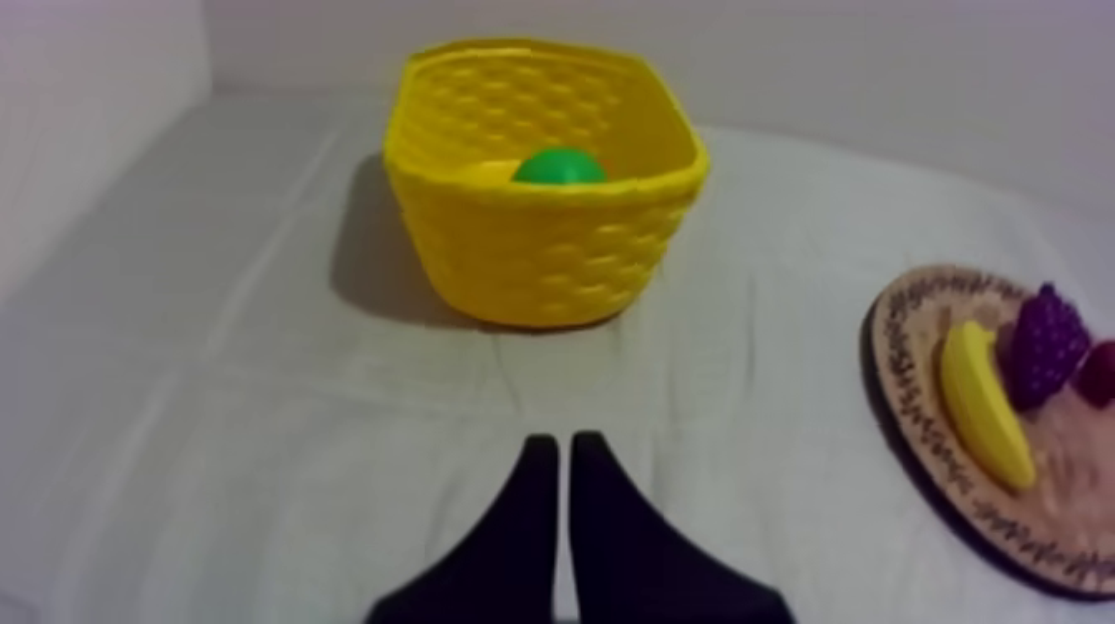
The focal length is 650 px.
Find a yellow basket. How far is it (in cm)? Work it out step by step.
Position in the image: (548, 249)
Edges: (390, 183), (704, 183)
Span in pixels = 704 - 390 = 314 px
Real span ~ 17.6 cm
Depth = focal length * real span / span in pixels = 650 * 17.6 / 314 = 36.4 cm
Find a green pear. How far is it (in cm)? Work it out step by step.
Position in the image: (558, 165)
Edges: (520, 165), (599, 165)
Span in pixels = 599 - 520 = 79 px
Real span ~ 5.6 cm
Depth = focal length * real span / span in pixels = 650 * 5.6 / 79 = 46.1 cm
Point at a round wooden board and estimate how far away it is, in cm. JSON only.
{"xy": [929, 450], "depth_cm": 34.9}
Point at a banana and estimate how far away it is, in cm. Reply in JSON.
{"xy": [983, 407], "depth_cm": 34.9}
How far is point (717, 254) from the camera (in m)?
0.500
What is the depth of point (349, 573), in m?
0.275
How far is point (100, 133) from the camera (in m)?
0.477
